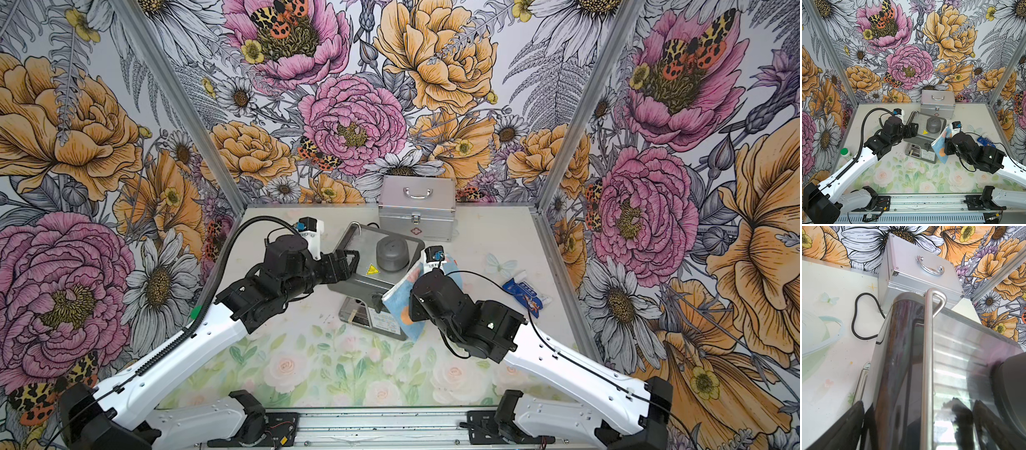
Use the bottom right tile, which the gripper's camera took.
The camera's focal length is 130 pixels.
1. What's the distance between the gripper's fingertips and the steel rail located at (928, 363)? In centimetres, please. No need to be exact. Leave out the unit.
4
